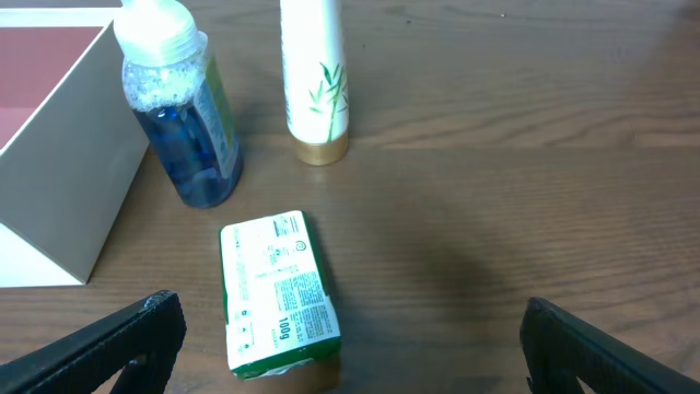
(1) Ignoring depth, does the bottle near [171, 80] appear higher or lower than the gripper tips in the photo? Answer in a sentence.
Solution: The bottle near [171, 80] is higher in the photo.
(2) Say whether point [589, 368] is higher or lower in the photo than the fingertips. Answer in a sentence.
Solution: Point [589, 368] is lower in the photo.
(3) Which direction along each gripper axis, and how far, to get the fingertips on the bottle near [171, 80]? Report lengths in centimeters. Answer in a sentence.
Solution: I'd say 9.8 centimetres left, 4.8 centimetres up and 13.1 centimetres forward.
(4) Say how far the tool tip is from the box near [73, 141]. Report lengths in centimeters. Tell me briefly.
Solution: Looks like 21.1 centimetres.
